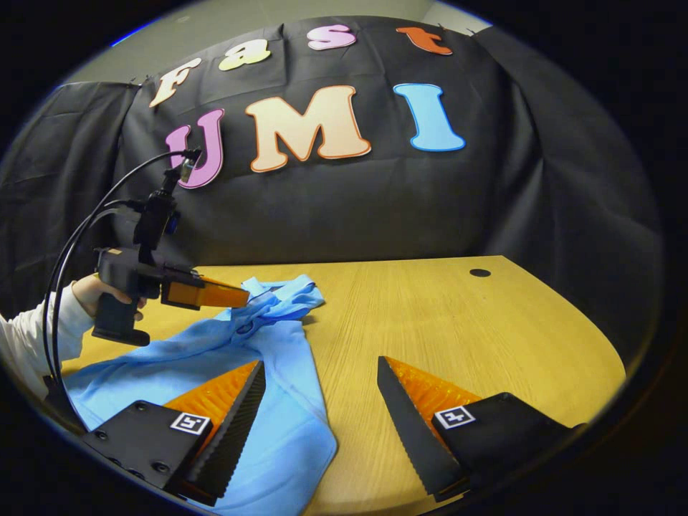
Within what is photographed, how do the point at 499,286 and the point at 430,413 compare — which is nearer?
the point at 430,413

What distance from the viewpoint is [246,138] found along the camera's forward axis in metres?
0.584

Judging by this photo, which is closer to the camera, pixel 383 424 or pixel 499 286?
pixel 383 424

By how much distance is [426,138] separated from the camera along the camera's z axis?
1.780 feet

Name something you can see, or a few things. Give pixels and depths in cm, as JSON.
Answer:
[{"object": "collar", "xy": [285, 290], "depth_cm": 48.7}, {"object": "worktop", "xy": [436, 322], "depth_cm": 33.3}]

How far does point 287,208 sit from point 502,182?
26.61 inches

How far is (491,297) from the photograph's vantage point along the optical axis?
0.382 meters

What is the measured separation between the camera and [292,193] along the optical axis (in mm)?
640

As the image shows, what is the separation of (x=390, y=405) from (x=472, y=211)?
0.652m

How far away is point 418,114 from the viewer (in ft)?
1.704

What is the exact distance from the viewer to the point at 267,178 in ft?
2.061

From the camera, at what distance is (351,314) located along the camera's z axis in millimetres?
384

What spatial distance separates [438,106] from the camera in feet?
1.639

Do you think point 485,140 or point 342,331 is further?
point 485,140

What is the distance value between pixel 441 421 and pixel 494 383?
0.203 meters

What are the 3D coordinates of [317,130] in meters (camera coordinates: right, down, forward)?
(-0.067, -0.420, 0.568)

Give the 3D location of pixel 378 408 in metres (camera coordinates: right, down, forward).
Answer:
(0.040, 0.172, 0.186)

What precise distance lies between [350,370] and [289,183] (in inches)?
22.74
